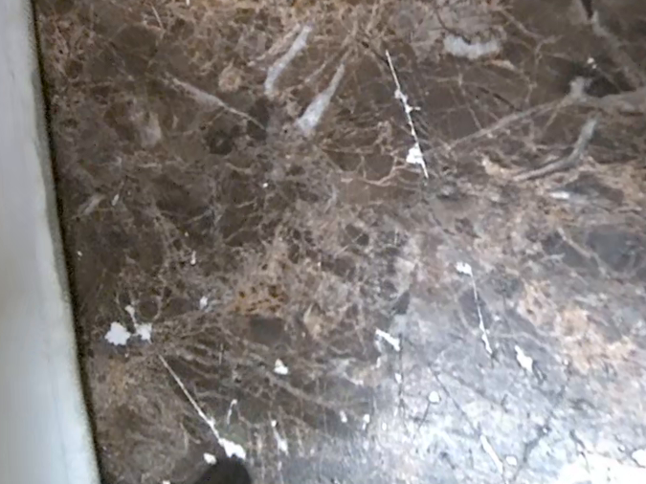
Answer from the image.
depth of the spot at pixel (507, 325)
about 17.2 cm

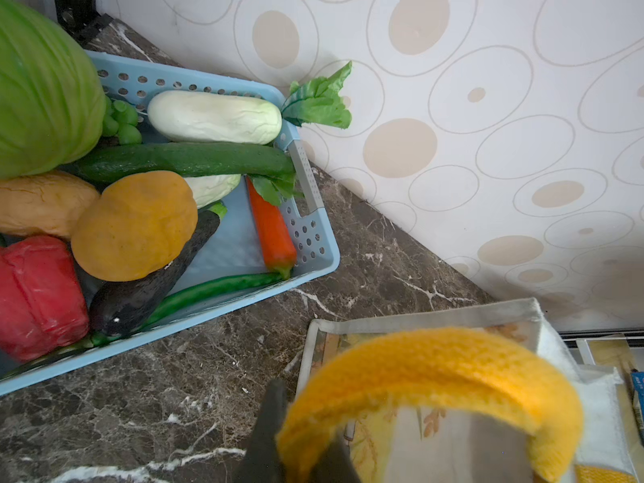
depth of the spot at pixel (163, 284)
about 21.2 cm

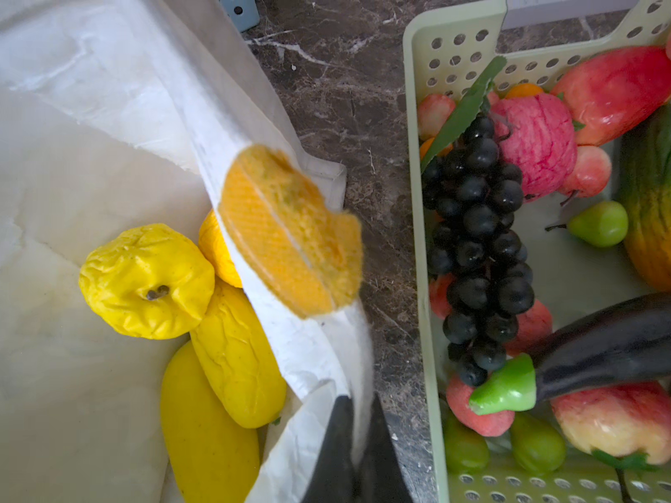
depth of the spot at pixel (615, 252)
about 19.8 cm

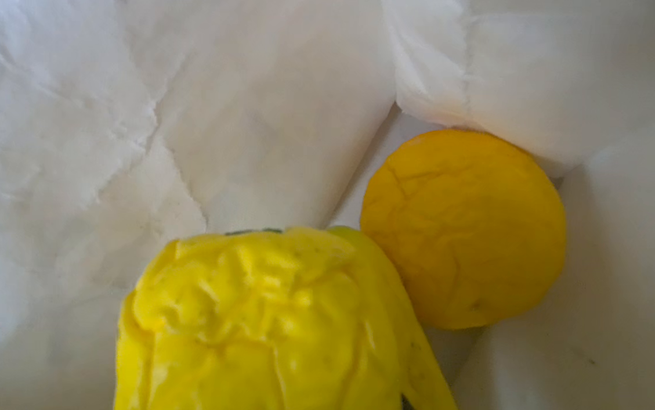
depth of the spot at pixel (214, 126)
about 12.4 cm

